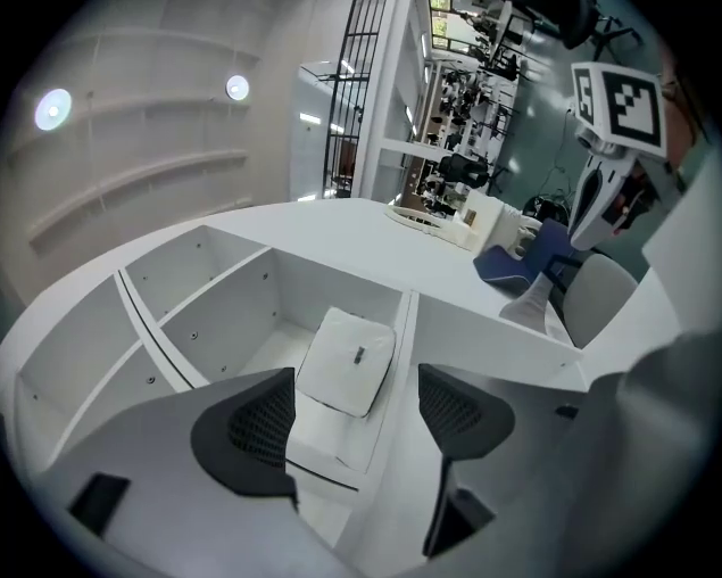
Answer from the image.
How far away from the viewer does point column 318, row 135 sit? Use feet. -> 12
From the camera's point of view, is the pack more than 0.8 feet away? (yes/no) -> no
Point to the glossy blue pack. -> can't see any glossy blue pack
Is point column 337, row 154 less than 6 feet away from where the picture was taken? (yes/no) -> no
